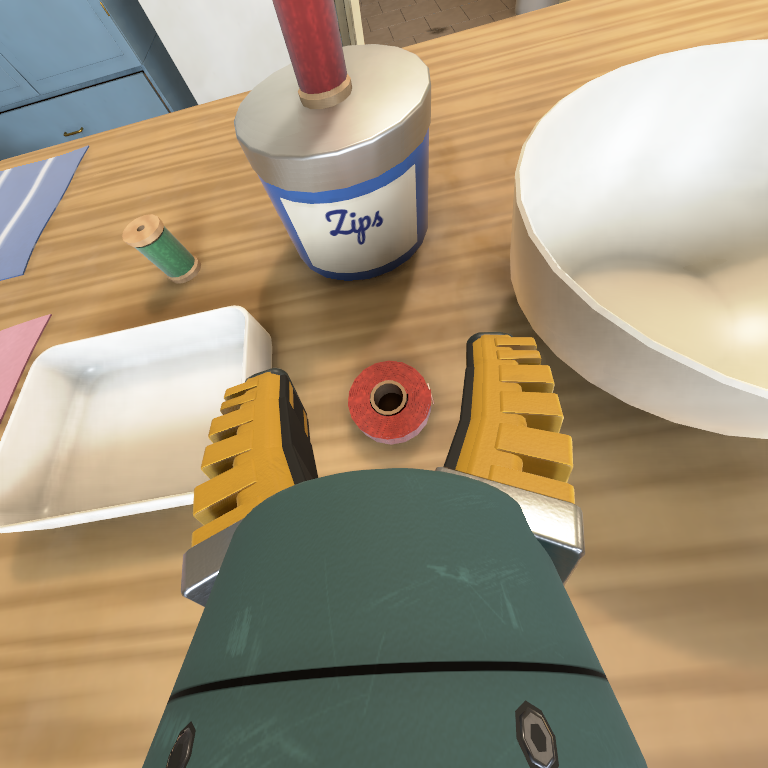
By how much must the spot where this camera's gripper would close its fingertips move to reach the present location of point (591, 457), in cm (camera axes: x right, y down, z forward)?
(11.7, 3.8, 3.3)

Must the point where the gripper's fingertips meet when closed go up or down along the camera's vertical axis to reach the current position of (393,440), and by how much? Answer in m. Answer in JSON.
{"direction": "down", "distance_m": 0.030}

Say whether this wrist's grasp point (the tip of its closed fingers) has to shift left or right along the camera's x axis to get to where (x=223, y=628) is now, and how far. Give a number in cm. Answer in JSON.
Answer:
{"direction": "left", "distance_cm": 1.9}

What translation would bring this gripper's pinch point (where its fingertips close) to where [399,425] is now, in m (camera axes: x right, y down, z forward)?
(0.011, 0.021, 0.038)

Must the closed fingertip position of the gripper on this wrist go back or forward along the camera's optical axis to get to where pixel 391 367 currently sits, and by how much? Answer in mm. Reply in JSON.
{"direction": "forward", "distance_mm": 53}

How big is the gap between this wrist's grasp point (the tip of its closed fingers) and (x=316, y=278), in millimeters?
155

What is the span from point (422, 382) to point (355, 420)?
4.6 cm

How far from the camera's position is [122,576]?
16.1cm

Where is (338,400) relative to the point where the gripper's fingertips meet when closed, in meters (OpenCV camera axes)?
(-0.029, 0.008, 0.066)

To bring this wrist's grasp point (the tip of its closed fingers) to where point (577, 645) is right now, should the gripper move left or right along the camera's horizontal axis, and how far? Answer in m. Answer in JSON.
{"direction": "right", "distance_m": 0.027}

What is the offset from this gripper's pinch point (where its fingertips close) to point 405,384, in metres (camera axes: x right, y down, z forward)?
(0.015, -0.003, 0.047)

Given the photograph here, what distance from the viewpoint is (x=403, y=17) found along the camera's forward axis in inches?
90.84

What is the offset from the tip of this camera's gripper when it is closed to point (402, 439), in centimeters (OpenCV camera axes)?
(1.2, 3.0, 4.1)

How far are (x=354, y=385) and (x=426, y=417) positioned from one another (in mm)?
48

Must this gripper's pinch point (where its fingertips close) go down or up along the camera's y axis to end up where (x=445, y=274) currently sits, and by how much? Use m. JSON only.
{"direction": "up", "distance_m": 0.088}

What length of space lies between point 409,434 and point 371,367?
0.048 metres

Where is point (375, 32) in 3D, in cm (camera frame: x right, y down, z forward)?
(-7.1, -293.3, 227.1)

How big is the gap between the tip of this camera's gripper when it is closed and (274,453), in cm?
5.3

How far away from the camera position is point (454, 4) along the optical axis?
226.6 centimetres

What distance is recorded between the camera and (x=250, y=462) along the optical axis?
0.246ft
